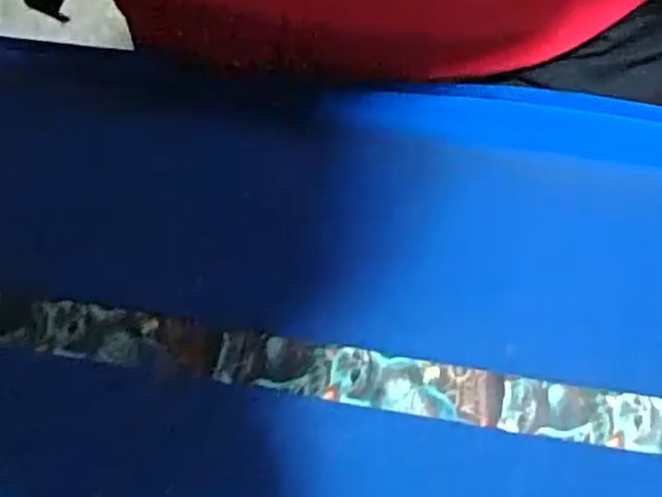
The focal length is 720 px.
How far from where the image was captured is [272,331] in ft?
0.97

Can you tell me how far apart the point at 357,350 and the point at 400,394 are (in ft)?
0.08

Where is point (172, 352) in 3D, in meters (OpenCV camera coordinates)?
(-0.056, 0.036, 0.301)

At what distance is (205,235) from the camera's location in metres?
0.32

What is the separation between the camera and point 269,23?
34.4 cm

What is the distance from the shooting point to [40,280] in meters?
0.32

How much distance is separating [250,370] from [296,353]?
0.02m

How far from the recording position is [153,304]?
307 millimetres

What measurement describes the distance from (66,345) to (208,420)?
62 millimetres

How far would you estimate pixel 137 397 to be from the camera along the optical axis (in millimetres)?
301

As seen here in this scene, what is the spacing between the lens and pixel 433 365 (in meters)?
0.28

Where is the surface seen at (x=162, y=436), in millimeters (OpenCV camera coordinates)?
(-58, 66, 300)

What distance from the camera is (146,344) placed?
303mm

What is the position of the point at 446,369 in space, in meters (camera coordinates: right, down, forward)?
(0.047, 0.045, 0.282)

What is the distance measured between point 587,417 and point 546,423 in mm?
16

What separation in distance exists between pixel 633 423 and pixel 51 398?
220 millimetres

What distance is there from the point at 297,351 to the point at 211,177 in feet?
0.28

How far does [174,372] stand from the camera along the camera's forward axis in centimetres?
29.9
